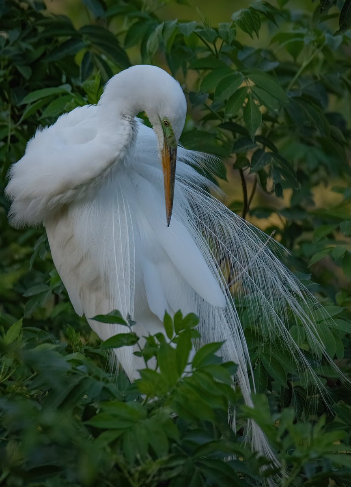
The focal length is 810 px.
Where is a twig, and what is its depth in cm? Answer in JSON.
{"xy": [251, 261], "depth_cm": 107.5}
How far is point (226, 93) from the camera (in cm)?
108.4
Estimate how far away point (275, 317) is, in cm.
100.4
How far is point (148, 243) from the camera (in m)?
1.094
